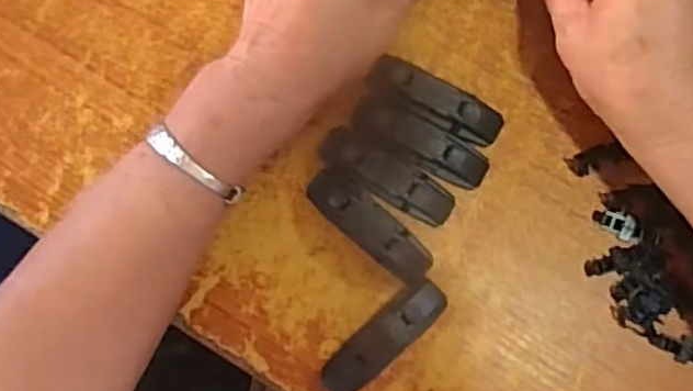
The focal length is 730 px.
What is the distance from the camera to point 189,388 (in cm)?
93.1

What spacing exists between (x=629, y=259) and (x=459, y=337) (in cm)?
9.5

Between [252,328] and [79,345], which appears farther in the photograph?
[252,328]

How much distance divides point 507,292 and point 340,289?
86 millimetres

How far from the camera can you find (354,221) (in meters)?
0.367

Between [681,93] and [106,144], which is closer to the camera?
[681,93]

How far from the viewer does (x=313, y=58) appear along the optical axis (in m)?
0.332

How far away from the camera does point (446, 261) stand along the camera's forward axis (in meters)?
0.376

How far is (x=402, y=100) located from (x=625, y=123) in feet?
0.367

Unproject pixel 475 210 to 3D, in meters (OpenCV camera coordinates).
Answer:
(0.067, 0.008, 0.376)

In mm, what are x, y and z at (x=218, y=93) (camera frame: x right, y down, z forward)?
(-58, -46, 336)

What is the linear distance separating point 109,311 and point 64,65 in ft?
0.515

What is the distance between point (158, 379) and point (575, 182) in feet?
2.276

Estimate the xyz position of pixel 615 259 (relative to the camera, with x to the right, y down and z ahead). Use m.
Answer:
(0.137, 0.033, 0.368)

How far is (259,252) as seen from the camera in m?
0.385

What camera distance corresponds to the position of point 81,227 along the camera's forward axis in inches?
12.77

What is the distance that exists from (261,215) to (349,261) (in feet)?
0.171

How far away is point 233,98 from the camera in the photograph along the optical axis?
0.332m

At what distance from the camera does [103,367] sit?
0.312 metres

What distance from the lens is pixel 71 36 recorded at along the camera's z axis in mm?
401

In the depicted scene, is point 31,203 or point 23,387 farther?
point 31,203
